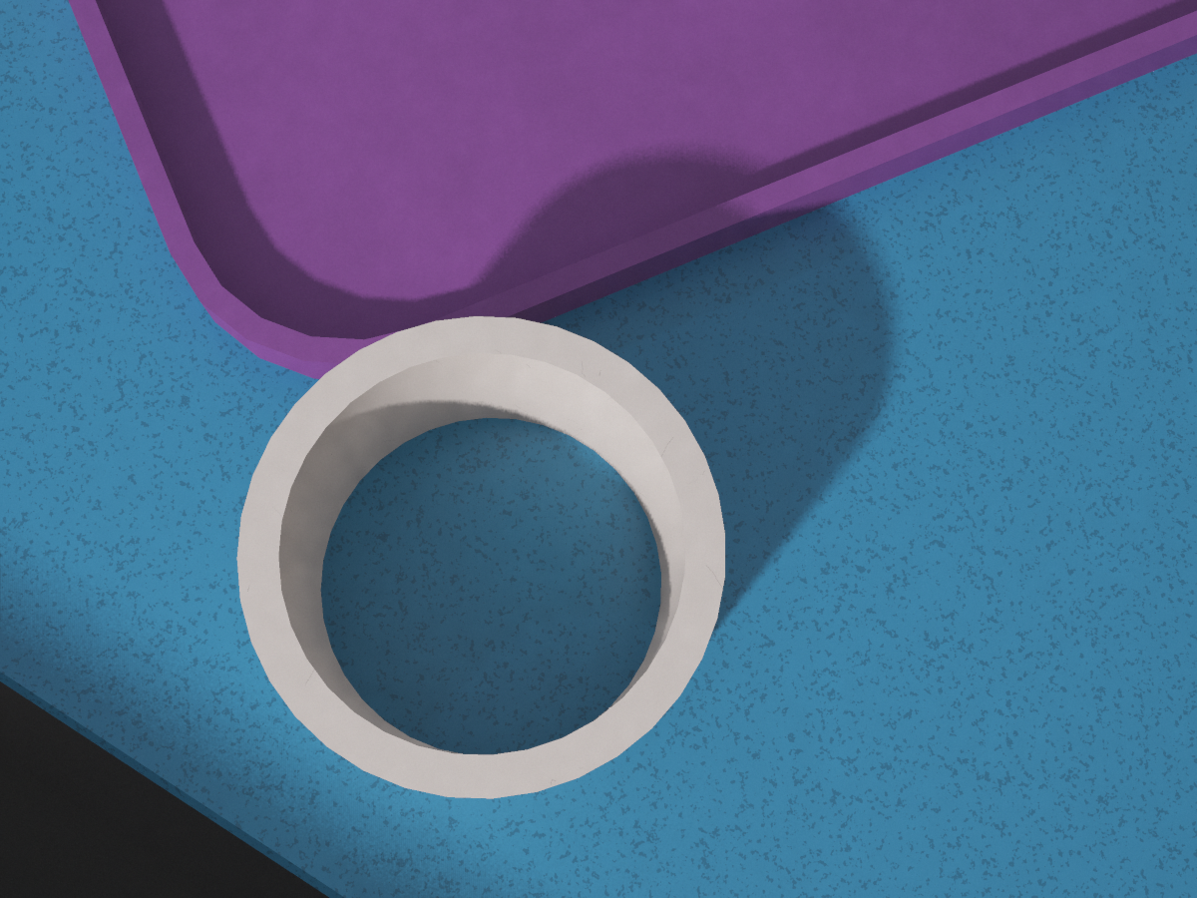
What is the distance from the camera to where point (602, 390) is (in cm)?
24.8

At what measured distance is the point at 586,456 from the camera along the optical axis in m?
0.294

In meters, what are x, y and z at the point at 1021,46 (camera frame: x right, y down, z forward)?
(0.106, -0.101, 0.322)

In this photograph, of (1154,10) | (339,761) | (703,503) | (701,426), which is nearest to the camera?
(703,503)

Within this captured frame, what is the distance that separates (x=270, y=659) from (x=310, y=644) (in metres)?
0.017

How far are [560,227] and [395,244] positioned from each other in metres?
0.039

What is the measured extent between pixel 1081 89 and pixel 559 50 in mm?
128

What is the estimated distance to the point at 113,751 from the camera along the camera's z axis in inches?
10.83

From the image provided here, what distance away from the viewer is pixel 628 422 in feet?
0.829

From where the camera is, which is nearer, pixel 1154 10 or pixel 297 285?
pixel 297 285

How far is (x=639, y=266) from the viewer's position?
11.59 inches

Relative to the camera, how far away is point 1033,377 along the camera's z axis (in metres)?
0.304

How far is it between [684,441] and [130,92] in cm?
15.7

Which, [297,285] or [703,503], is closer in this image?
[703,503]

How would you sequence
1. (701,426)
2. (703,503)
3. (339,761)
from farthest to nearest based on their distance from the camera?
(701,426) > (339,761) > (703,503)

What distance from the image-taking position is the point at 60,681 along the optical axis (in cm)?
27.7

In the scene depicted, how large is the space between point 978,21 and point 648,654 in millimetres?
180

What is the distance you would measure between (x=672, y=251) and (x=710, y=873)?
5.43 inches

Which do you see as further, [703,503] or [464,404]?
[464,404]

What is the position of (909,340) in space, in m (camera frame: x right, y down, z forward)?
(0.074, -0.026, 0.305)

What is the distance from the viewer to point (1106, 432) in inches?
11.87

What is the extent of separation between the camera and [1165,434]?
302 millimetres

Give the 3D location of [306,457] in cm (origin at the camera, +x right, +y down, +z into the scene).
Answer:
(-5.5, 0.2, 24.3)
